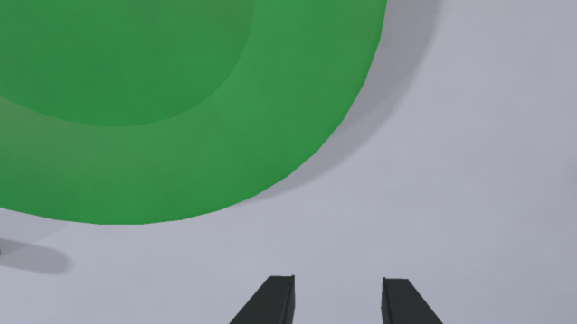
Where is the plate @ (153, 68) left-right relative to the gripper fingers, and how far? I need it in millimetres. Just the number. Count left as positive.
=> 80
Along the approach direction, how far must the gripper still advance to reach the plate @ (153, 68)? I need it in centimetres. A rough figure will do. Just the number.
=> 9
